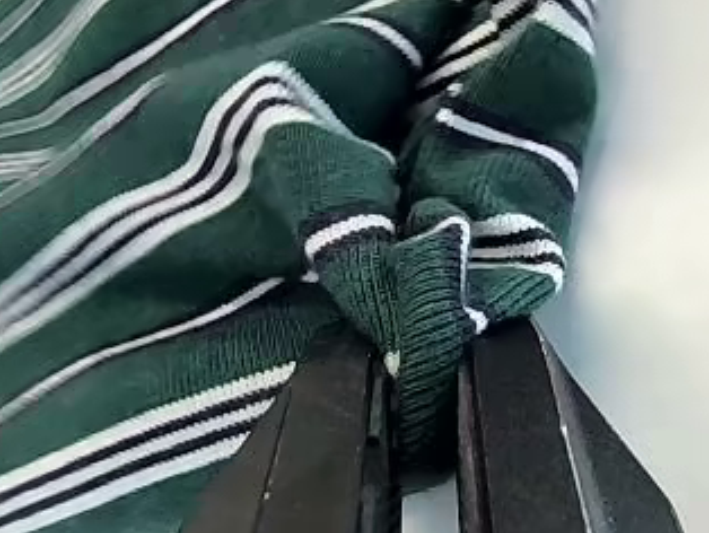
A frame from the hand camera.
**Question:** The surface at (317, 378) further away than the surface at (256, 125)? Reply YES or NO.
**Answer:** NO

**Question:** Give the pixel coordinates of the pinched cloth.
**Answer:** (409, 299)

